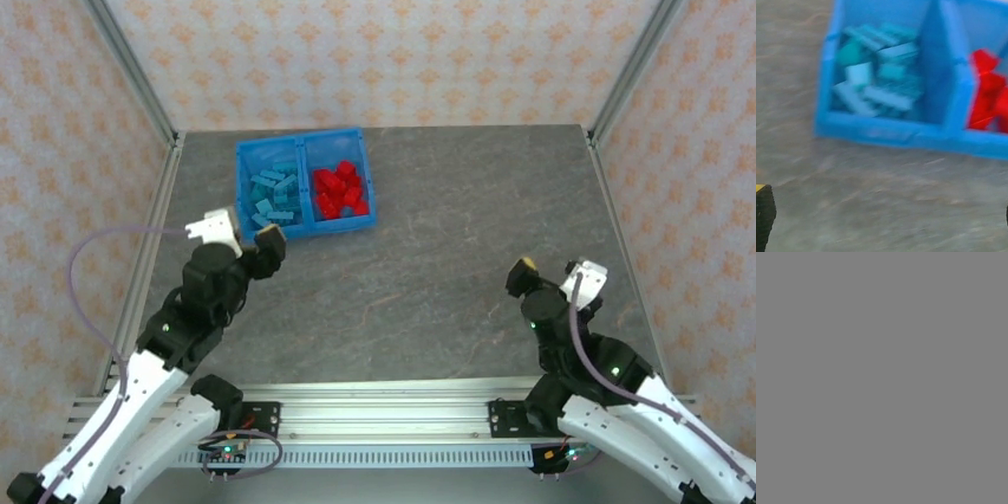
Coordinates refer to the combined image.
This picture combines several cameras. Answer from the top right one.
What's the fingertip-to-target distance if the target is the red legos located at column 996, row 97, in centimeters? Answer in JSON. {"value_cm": 36.0}
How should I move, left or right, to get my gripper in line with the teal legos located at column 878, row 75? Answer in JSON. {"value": "left"}
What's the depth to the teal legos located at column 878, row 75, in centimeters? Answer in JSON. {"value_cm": 39.2}
